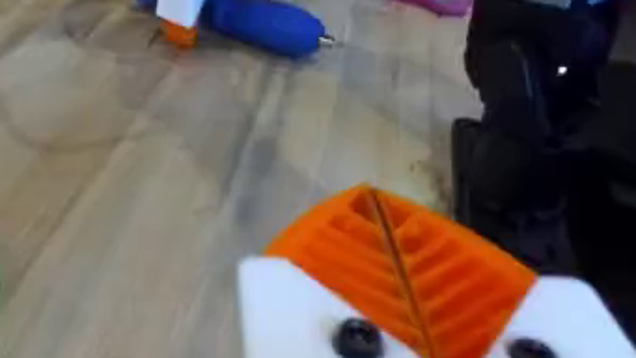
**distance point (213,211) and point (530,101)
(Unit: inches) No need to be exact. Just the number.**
8

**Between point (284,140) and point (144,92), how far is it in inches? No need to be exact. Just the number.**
5

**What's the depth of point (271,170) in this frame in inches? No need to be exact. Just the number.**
19

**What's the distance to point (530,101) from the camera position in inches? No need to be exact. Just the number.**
17

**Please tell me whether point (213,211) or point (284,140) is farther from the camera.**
point (284,140)

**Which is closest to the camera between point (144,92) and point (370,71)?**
point (144,92)

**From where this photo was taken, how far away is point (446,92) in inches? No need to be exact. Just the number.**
25

